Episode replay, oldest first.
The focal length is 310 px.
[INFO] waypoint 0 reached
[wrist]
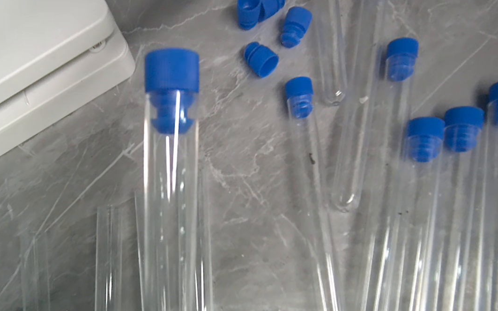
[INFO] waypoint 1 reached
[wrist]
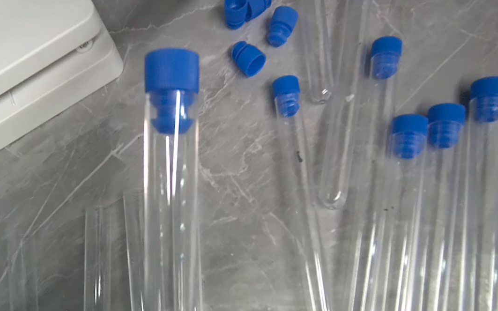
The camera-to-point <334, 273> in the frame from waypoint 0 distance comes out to 7in.
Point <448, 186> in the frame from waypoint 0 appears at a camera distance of 8in.
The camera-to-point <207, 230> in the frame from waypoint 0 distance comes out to 7in.
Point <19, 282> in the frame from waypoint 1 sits 7in from the camera.
